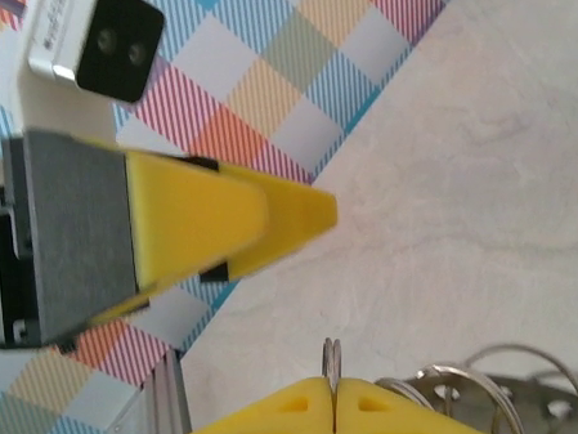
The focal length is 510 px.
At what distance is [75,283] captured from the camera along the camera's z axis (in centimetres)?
13.6

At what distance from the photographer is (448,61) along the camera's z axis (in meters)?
0.620

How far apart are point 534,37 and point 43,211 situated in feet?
1.691

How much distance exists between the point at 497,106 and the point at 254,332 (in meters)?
0.376

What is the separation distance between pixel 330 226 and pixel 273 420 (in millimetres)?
166

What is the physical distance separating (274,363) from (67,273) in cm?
42.9

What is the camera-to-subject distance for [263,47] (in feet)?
2.394

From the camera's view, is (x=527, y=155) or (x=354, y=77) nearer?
(x=527, y=155)

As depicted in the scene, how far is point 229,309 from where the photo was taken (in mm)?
712

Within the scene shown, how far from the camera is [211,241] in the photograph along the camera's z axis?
0.138 meters

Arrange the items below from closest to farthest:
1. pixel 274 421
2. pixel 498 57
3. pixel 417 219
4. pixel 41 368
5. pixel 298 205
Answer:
pixel 274 421 < pixel 298 205 < pixel 417 219 < pixel 498 57 < pixel 41 368

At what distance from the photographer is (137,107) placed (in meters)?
0.704

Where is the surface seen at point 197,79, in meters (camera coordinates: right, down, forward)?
(-0.127, -0.192, 0.715)

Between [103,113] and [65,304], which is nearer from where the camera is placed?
[65,304]

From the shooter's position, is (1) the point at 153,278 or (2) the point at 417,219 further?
(2) the point at 417,219

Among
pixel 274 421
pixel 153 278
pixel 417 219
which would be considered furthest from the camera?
pixel 417 219

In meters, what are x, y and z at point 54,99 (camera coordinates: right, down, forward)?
(-0.090, -0.045, 0.202)

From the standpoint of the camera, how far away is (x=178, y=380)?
0.715 meters

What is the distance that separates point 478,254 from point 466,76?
0.261 metres

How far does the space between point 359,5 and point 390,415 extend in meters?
0.770

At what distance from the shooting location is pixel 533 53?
0.488 meters

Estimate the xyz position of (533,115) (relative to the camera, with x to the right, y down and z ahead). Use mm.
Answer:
(218, -91, 434)

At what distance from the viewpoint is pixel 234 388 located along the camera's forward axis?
22.79 inches
